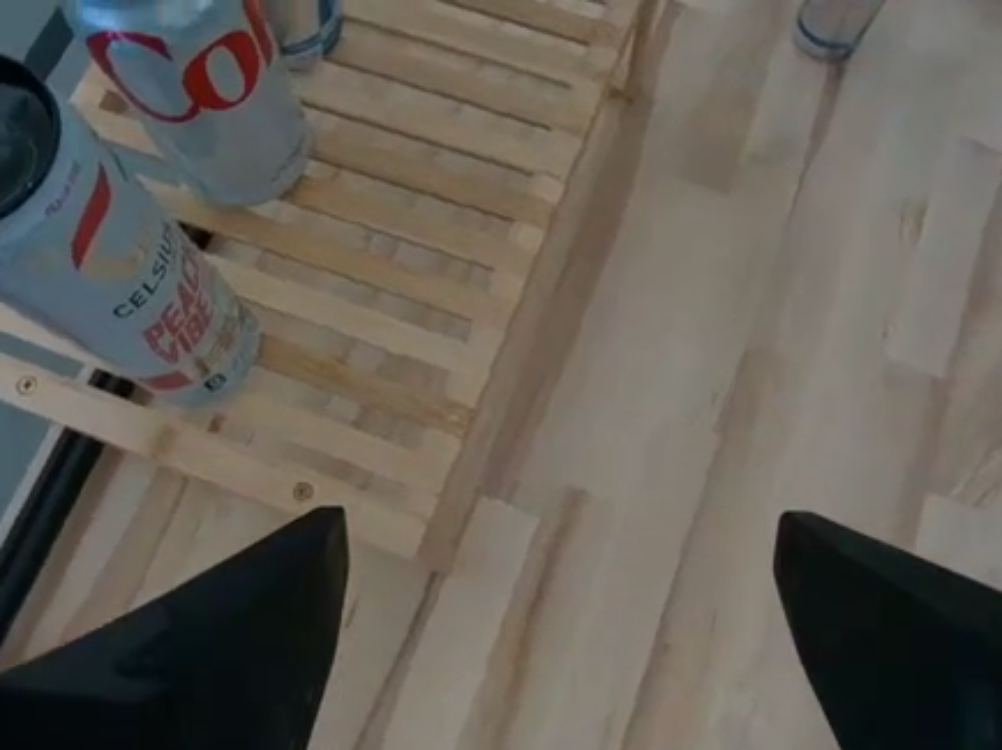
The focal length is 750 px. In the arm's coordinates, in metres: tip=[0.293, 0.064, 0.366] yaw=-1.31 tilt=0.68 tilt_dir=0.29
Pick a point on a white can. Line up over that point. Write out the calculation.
White can: pixel (58, 241)
Going straight down, the gripper lands at: (545, 650)
Error right in the image: about -0.135 m
Error up in the image: about 0.093 m
Image right, in the arm's axes = (cos(yaw), sin(yaw)) = (cos(-1.31), sin(-1.31)) = (0.258, -0.966)
Image up, in the arm's axes = (-sin(yaw), cos(yaw)) = (0.966, 0.258)
Move = error right * image right + error up * image up = -0.135 * (0.258, -0.966) + 0.093 * (0.966, 0.258) = (0.055, 0.154) m
New position = tip + move = (0.293, 0.064) + (0.055, 0.154) = (0.348, 0.218) m
Length of the move = sqrt(0.055^2 + 0.154^2) = 0.164 m
Lined up already (within 0.02 m)? 0.164 >= 0.02, so no
